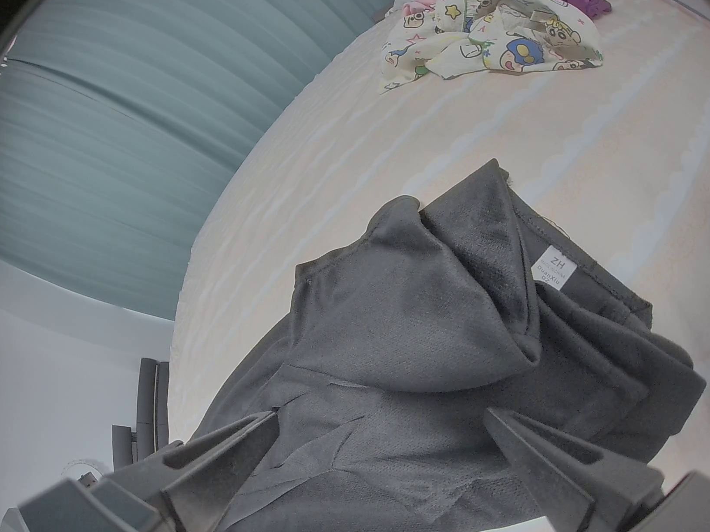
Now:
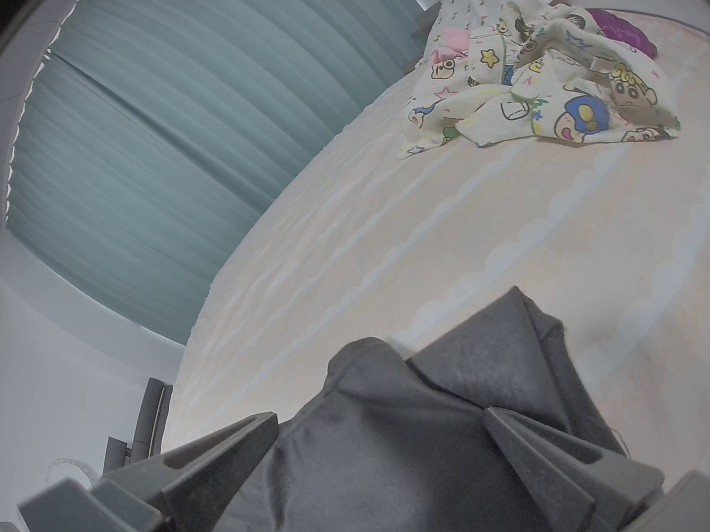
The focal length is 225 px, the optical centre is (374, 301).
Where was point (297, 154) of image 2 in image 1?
[267, 108]
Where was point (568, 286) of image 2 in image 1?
[506, 152]
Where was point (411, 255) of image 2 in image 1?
[395, 155]
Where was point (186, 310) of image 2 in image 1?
[168, 283]
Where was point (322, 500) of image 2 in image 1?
[347, 320]
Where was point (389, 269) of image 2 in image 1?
[379, 167]
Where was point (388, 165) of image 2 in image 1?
[368, 100]
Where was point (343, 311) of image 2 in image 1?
[344, 204]
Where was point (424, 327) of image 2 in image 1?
[410, 192]
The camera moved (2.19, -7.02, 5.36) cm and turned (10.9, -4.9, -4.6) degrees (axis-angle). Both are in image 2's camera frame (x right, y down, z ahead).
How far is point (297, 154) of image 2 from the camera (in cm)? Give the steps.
In image 1: (267, 108)
Lens distortion: too large to triangulate
Estimated depth ≈ 117.5 cm
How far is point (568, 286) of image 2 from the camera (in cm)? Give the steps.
In image 1: (506, 152)
Lens distortion: too large to triangulate
Estimated depth ≈ 9.4 cm
